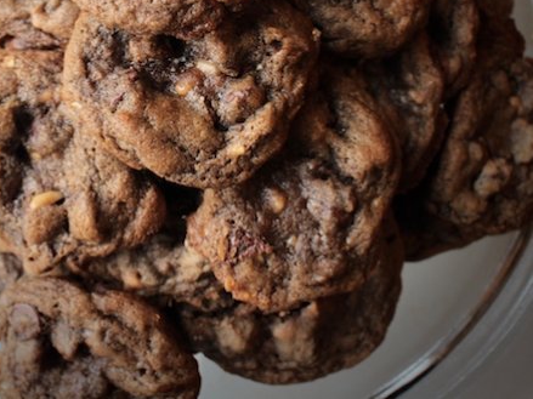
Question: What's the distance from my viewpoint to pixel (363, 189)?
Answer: 42.6 cm.

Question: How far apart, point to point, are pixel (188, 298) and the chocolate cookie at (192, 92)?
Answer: 7.5 cm.

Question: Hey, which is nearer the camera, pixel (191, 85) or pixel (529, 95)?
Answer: Pixel (191, 85).

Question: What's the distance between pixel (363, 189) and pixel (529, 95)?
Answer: 8.9 cm.

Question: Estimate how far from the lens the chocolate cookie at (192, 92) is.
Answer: 40.4 cm.

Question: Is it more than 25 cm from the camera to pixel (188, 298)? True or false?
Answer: True.

